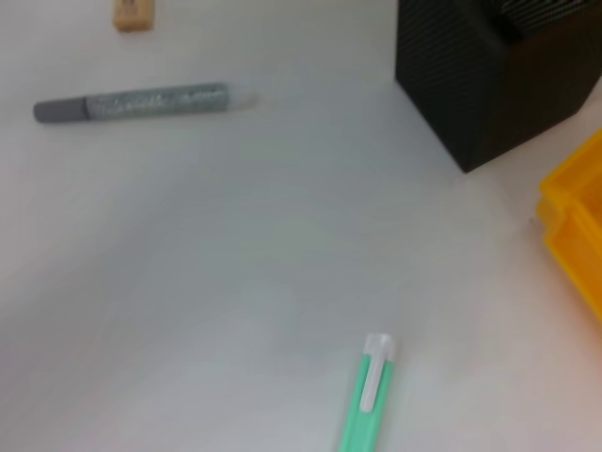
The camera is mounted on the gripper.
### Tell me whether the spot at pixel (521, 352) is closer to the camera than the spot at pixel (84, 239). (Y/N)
Y

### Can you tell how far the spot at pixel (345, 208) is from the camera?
29.9cm

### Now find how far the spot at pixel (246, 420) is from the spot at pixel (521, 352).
13.2cm

